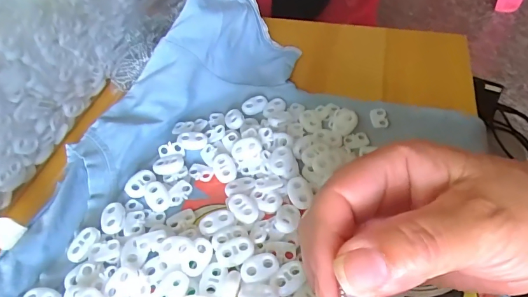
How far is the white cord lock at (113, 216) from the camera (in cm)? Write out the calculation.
Opposite edges: (113, 202), (113, 234)
Actual span ≈ 2.0 cm
Apparent span = 234 − 202 = 32 px
Focal length ≈ 380 px
Depth = focal length × actual span / apparent span = 380 × 2.0 / 32 = 23.8 cm
